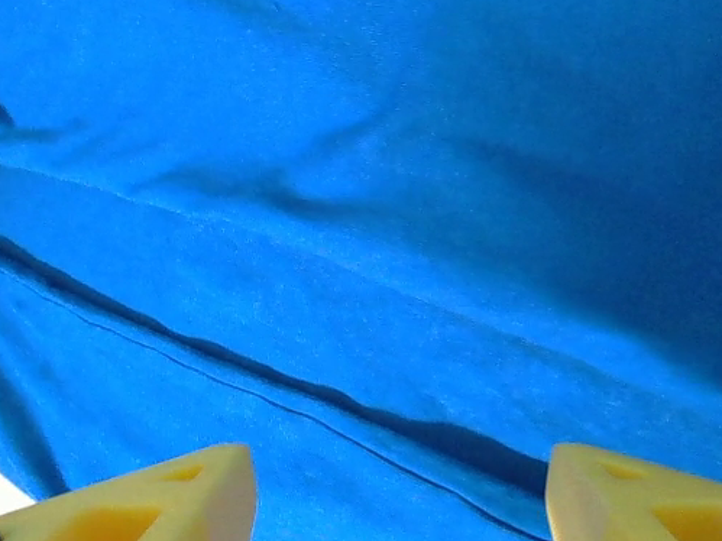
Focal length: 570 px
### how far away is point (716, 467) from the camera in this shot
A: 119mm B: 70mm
A

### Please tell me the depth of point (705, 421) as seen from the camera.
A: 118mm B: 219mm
A

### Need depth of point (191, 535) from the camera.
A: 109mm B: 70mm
B

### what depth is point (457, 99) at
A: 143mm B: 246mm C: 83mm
A

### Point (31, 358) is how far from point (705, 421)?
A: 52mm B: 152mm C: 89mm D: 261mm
D

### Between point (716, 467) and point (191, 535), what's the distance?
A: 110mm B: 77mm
A

